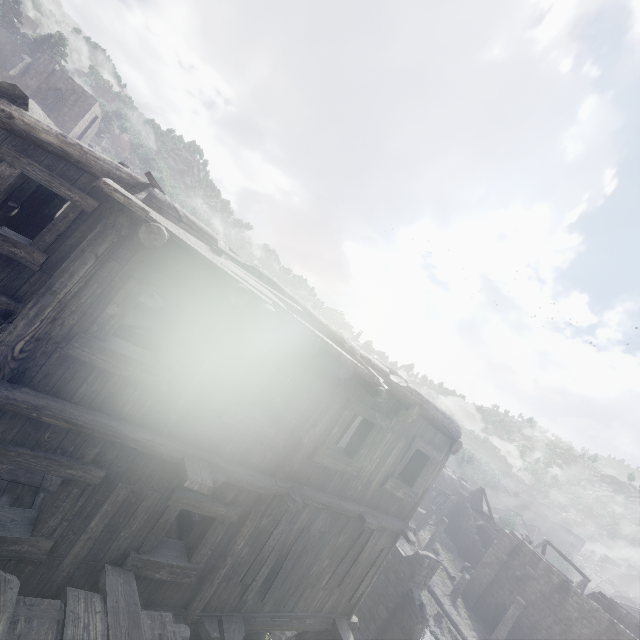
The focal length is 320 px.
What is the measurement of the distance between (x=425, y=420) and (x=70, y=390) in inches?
276

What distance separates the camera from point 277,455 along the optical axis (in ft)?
19.7

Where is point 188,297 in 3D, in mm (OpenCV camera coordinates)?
(-1859, -318, 4523)

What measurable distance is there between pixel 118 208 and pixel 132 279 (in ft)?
2.88

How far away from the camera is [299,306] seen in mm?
5461

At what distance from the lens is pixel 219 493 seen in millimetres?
5602

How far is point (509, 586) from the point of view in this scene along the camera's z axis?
25.2 m

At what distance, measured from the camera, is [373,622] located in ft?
41.1

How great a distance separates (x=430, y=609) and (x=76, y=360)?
2869 cm

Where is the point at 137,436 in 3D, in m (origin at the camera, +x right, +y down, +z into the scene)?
(-2.61, 1.66, 4.57)

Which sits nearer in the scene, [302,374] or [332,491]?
[302,374]

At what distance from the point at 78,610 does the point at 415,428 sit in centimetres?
649

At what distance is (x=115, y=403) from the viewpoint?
445 centimetres

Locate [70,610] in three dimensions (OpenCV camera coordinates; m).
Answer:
(-2.93, 3.42, 3.76)

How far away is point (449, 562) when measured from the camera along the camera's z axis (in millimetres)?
32094

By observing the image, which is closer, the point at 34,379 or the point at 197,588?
the point at 34,379

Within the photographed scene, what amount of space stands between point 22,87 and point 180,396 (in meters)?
52.7

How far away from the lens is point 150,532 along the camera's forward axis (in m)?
5.11

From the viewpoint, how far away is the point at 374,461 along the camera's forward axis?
7270 millimetres

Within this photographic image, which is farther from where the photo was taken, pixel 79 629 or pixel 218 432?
pixel 218 432

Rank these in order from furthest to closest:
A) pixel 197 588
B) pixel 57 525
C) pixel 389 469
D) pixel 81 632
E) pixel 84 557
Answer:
pixel 389 469 → pixel 197 588 → pixel 84 557 → pixel 57 525 → pixel 81 632

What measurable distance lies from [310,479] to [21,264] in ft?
21.2

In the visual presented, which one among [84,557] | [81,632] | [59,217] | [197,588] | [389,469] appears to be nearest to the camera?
[81,632]
